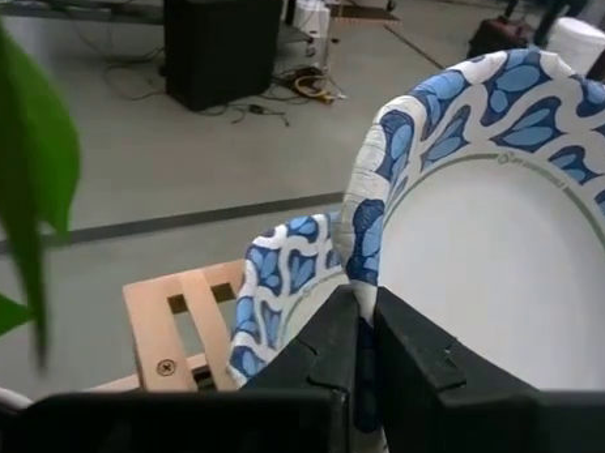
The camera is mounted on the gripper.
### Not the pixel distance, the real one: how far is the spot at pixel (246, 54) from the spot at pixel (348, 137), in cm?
70.5 centimetres

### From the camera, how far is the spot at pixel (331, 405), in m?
0.034 metres

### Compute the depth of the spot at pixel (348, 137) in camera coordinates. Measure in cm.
237.1 centimetres

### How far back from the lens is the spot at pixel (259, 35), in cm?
227.2 centimetres

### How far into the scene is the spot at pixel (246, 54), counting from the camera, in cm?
228.2 centimetres

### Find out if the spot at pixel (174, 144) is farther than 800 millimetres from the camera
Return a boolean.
true

